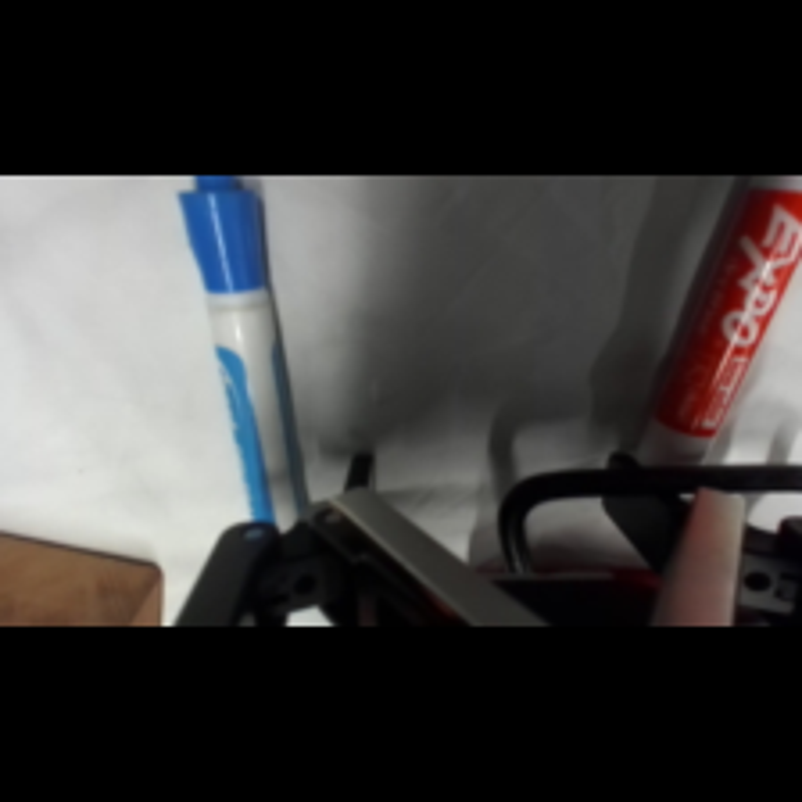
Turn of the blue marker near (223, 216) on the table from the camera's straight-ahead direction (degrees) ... 4°
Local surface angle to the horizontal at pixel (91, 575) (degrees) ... 84°
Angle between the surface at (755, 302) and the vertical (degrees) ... 84°
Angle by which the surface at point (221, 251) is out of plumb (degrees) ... 82°
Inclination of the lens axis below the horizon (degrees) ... 65°
